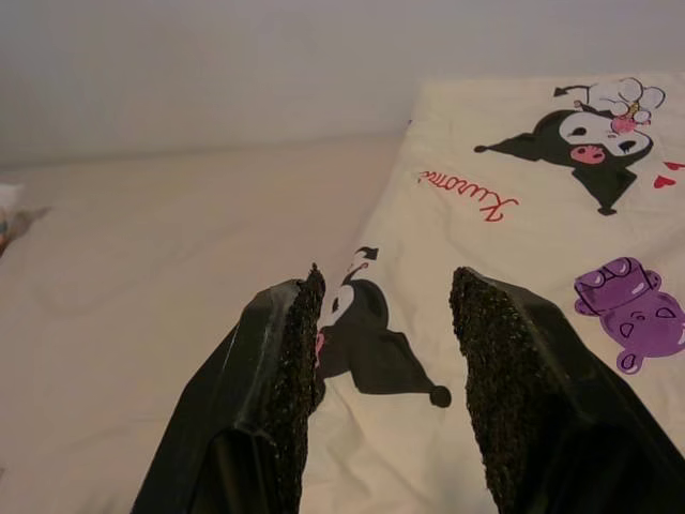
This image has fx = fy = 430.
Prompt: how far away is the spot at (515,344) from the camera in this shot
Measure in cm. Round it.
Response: 7 centimeters.

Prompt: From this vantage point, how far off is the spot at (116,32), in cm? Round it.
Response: 84 centimeters.

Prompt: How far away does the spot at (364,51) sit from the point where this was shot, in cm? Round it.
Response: 78 centimeters.

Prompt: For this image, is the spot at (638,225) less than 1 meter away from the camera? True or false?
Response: True.

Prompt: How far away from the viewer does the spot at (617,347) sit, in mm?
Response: 374 millimeters.

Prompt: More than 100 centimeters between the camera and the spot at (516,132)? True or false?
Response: False.

